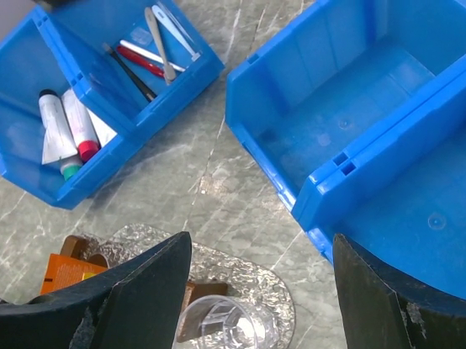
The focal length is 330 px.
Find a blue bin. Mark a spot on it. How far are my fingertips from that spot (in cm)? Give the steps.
Where the fingertips would meet: at (260, 241), depth ≈ 14.9 cm
Blue bin: at (53, 50), depth ≈ 42.9 cm
Ahead = object depth - fingertip depth = 42.9 - 14.9 = 28.0 cm
Right of the fingertips ≈ -28.1 cm
Down from the fingertips ≈ -21.4 cm
Distance = sqrt(ahead^2 + right^2 + down^2) = sqrt(28.0^2 + (-28.1)^2 + (-21.4)^2) = 45.1 cm
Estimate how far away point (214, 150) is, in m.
0.453
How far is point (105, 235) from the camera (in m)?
0.479
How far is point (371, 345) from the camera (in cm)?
8.9
